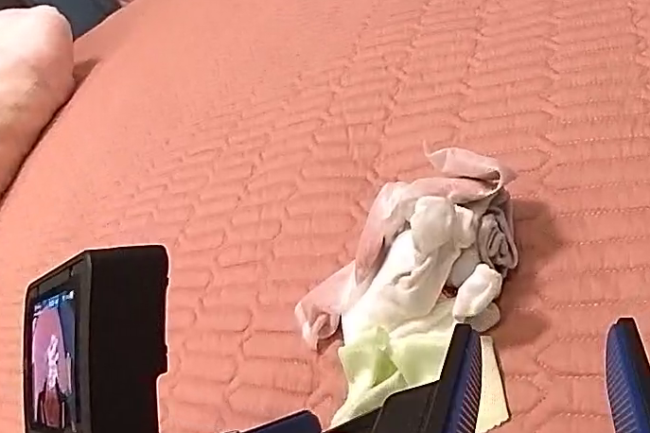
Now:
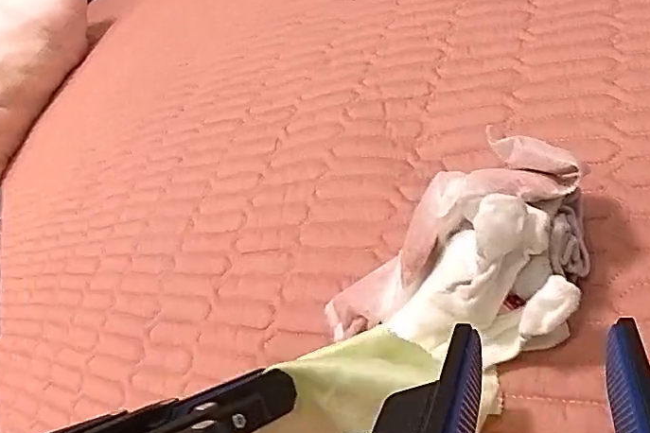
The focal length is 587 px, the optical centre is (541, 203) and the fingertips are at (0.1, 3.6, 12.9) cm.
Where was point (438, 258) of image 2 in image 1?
[385, 256]
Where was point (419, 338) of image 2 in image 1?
[368, 327]
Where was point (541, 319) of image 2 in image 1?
[470, 302]
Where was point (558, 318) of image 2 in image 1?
[484, 300]
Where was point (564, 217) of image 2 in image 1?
[492, 216]
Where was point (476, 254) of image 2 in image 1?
[413, 249]
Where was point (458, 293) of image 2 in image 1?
[401, 284]
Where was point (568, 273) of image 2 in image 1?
[496, 265]
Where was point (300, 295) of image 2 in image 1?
[274, 299]
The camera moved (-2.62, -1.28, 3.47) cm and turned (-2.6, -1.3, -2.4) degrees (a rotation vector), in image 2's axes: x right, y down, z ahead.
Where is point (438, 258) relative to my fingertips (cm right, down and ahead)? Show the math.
Same point in image 1: (385, 256)
Lens distortion: too large to triangulate
Depth ~ 23.1 cm
Right of the camera = (x - centre x) * depth / focal length = (438 - 541) * 23.1 / 587 = -4.1 cm
Down from the camera = (y - centre y) * depth / focal length = (258 - 203) * 23.1 / 587 = 2.2 cm
Offset = (right, down, depth) - fingertips = (-4.1, 2.2, 23.1) - (0.1, 3.6, 12.9) = (-4.2, -1.4, 10.2) cm
If I closed now, would that point be between the fingertips? no
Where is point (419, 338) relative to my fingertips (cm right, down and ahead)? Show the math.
Same point in image 1: (368, 327)
Lens distortion: small
Corrected for the turn = (368, 327) rotated by (2.6, 1.3, 2.4) degrees = (379, 292)
Shift in y = 292 - 338 = -46 px
Pixels from centre = 292 - 203 = 89 px
Depth = (focal length * move down - pixels from centre * move ahead) / shift = (587 * (-1.28) - 89 * 3.47) / (-46) = (-751.36 - 308.83) / (-46) = -1060.19 / (-46) = 23.0 cm
Right of the camera ~ -4.9 cm
Down from the camera ~ 5.5 cm
Offset = (right, down, depth) - fingertips = (-4.9, 5.5, 23.0) - (0.1, 3.6, 12.9) = (-5.0, 1.9, 10.1) cm
If I closed now, would that point be between the fingertips? no
